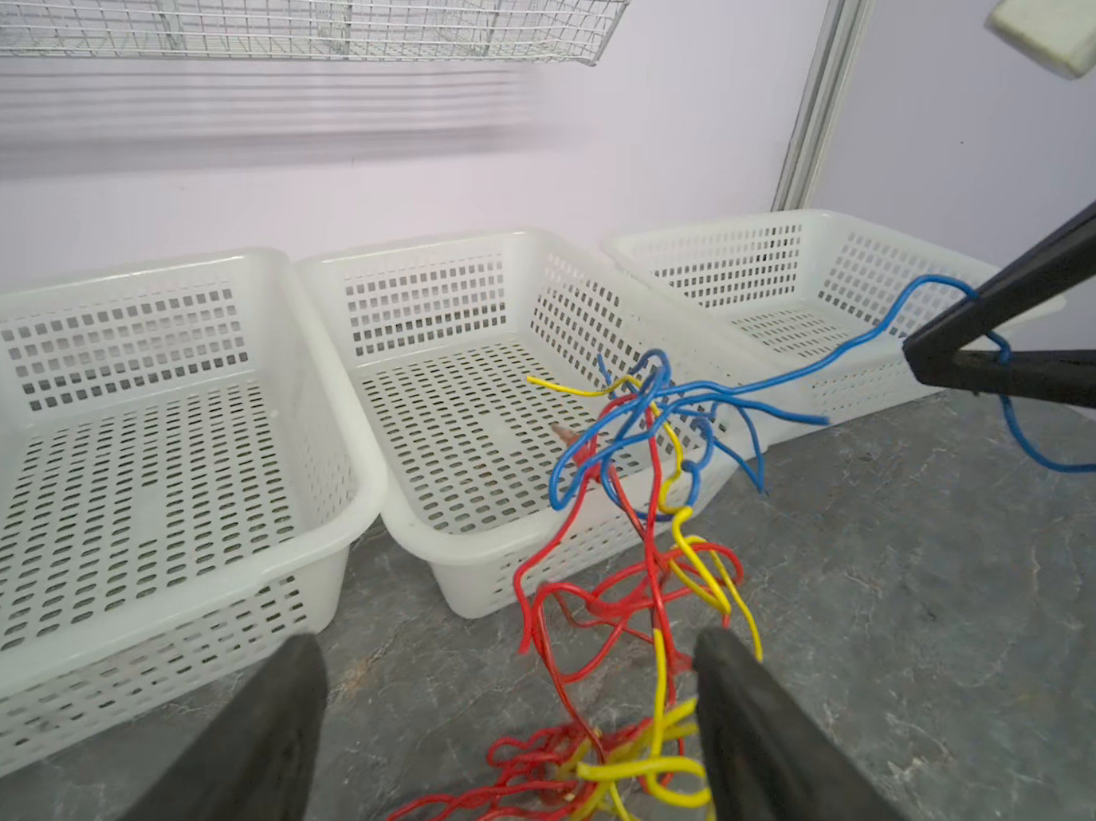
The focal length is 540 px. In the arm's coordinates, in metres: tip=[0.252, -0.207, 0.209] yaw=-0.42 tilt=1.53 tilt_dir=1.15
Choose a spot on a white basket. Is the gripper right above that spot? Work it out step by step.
White basket: at (60, 514)
Spot straight below the gripper: below the picture
Gap right in the picture ~ -0.283 m
Gap up in the picture ~ 0.213 m
Picture right, in the arm's axes = (cos(yaw), sin(yaw)) = (cos(-0.42), sin(-0.42)) = (0.913, -0.408)
Picture up, in the arm's axes = (-sin(yaw), cos(yaw)) = (0.408, 0.913)
Move = gap right * picture right + gap up * picture up = -0.283 * (0.913, -0.408) + 0.213 * (0.408, 0.913) = (-0.171, 0.310) m
Target = tip + move = (0.252, -0.207) + (-0.171, 0.310) = (0.081, 0.103) m
Length of the move = sqrt((-0.171)**2 + 0.310**2) = 0.354 m
Lined up (within 0.02 m)? 0.354 >= 0.02, so no
